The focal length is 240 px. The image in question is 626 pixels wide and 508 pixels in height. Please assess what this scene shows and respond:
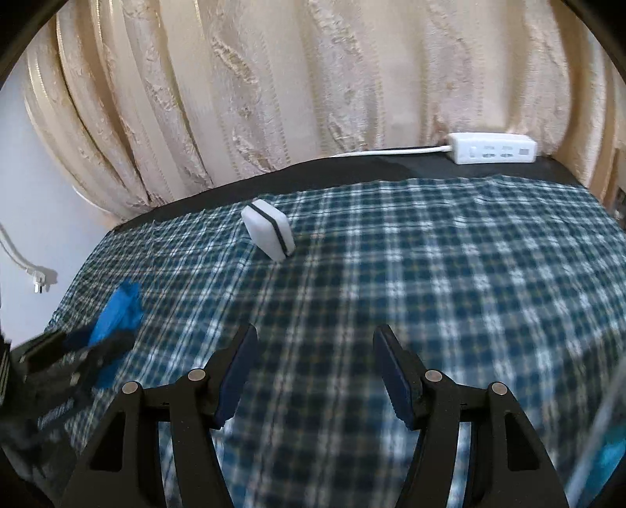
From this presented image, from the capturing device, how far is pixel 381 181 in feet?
0.999

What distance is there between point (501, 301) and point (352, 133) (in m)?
0.316

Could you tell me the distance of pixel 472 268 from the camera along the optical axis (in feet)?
0.577

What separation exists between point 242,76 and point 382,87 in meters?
0.208

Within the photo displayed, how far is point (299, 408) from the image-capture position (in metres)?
0.139

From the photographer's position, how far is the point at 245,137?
1.181ft

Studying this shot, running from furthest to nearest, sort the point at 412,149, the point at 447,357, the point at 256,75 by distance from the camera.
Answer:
the point at 412,149 > the point at 256,75 > the point at 447,357

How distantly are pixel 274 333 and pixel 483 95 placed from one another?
0.442m

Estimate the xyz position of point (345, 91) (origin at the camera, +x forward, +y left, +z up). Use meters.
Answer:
(0.281, -0.047, 0.251)

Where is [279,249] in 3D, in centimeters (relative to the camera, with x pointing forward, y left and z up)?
(23.7, 3.3, 1.5)

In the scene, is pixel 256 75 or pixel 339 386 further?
pixel 256 75

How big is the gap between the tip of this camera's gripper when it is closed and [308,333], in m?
0.053

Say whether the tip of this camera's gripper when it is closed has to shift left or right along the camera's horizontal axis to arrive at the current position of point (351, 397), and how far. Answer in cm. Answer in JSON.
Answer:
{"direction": "right", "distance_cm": 2.4}

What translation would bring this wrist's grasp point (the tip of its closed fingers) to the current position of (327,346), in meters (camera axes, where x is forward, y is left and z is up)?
(0.039, -0.009, -0.023)

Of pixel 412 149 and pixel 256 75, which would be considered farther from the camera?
pixel 412 149

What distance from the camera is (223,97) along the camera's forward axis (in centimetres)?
29.9

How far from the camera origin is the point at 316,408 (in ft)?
0.448

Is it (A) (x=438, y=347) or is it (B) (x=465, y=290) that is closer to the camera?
(A) (x=438, y=347)

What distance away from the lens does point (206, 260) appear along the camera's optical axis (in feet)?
0.915

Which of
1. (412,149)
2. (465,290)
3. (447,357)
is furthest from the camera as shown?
(412,149)

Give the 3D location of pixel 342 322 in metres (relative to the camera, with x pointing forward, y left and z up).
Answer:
(0.178, -0.022, -0.044)

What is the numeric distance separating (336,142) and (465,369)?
358 mm

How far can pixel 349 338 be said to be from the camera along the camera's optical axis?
16.7 centimetres

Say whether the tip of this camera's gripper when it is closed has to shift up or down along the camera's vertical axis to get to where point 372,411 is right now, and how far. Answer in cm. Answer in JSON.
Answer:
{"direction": "down", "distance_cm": 5.4}

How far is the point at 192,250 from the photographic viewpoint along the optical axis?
1.019 feet

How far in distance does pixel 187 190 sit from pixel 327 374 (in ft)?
1.537

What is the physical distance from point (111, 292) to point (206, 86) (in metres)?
0.381
